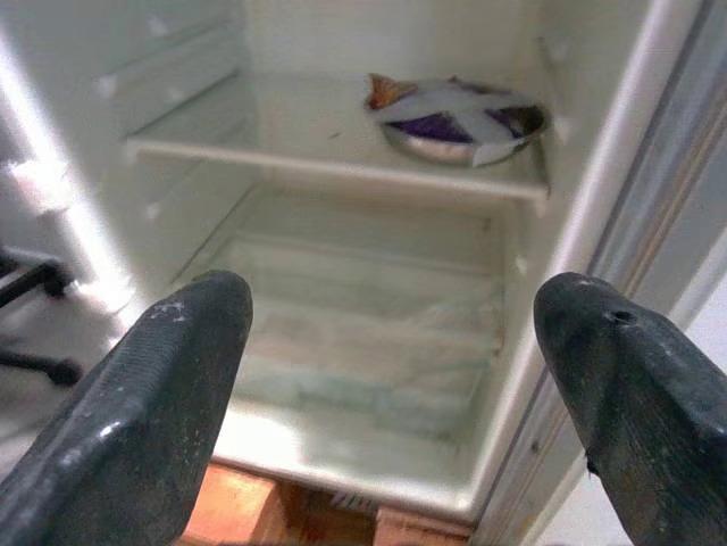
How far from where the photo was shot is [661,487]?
6.3cm

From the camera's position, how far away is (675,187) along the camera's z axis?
20.8 cm

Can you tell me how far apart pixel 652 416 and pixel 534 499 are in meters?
0.414

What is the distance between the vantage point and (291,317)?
0.533 meters

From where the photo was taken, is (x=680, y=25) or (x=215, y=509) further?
(x=215, y=509)

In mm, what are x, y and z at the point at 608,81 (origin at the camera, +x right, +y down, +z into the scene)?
(138, -110, 260)

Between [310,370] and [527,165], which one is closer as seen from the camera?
[527,165]

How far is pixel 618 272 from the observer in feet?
0.818

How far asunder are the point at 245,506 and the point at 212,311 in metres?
0.632

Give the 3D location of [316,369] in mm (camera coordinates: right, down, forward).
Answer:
(-65, 123, 592)

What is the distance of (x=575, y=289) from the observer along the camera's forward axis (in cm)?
9.2

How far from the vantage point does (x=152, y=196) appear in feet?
1.556

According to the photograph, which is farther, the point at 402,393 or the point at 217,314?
the point at 402,393

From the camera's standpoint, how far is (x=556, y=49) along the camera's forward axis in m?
0.397

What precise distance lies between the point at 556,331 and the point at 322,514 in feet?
2.617

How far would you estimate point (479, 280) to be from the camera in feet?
1.896

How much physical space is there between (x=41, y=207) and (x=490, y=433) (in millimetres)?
466
